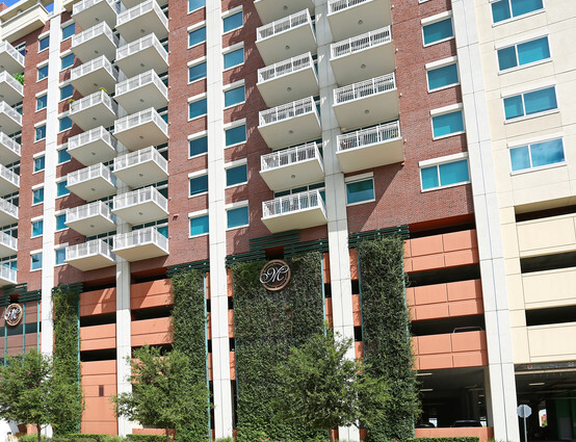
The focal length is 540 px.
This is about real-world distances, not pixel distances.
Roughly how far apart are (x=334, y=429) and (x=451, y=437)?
592 cm

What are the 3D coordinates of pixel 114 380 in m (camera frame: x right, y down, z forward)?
(-12.15, 11.19, 38.05)

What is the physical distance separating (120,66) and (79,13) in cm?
715

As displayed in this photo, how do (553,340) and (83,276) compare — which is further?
(83,276)

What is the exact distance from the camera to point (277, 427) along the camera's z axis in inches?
1218

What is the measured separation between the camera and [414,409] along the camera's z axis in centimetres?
2759

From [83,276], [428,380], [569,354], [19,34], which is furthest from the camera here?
[19,34]

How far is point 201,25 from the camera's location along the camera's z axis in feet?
136

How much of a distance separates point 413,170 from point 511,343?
1086 cm

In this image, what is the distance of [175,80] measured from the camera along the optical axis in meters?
41.7

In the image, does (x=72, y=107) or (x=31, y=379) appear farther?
(x=72, y=107)

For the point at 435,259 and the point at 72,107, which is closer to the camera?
the point at 435,259

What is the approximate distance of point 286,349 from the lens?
104ft

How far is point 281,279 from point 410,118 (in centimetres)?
1239

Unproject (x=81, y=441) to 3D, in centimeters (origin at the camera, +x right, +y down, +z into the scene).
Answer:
(-1420, 1519, 3727)

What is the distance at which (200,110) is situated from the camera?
3996 centimetres

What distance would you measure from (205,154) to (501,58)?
2025 centimetres

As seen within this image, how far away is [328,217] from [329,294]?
4.63 metres

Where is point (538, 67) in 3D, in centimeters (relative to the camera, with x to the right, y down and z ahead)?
(1377, -847, 2948)

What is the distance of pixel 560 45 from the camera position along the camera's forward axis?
29.1m

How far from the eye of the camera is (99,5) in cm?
4505

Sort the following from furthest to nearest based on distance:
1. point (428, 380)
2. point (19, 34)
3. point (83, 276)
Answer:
point (19, 34), point (83, 276), point (428, 380)

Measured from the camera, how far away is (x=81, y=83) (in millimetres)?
44979
